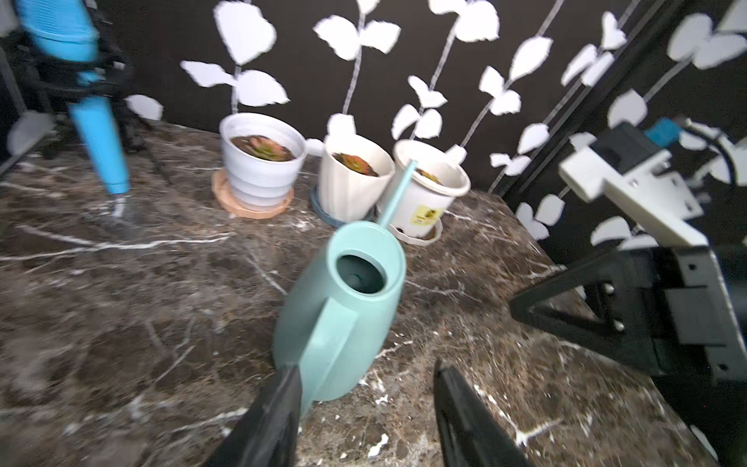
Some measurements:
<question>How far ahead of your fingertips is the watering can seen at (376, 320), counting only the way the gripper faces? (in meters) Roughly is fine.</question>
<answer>About 0.12 m</answer>
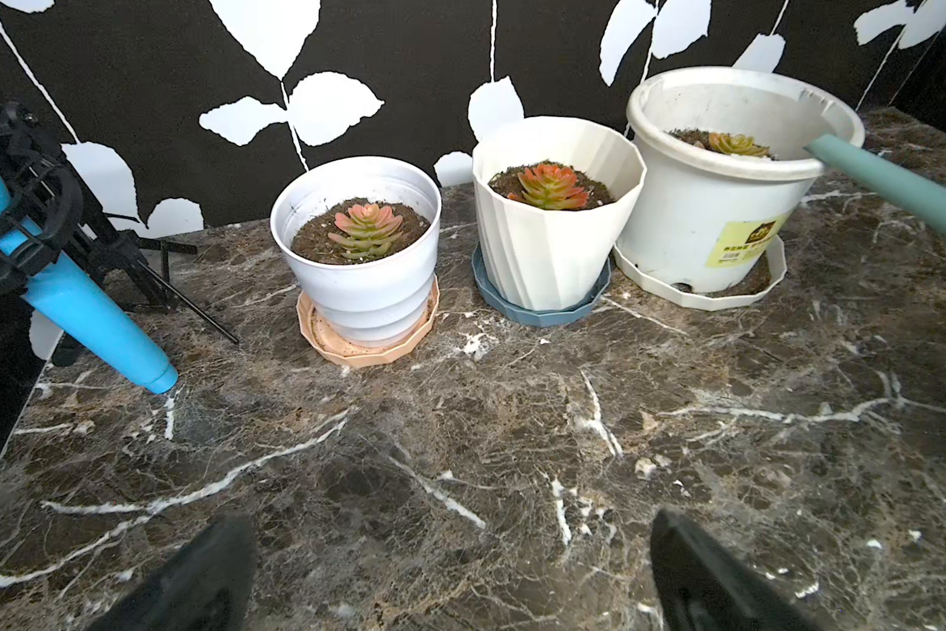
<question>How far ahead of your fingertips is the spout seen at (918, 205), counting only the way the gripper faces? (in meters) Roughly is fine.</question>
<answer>About 0.17 m</answer>
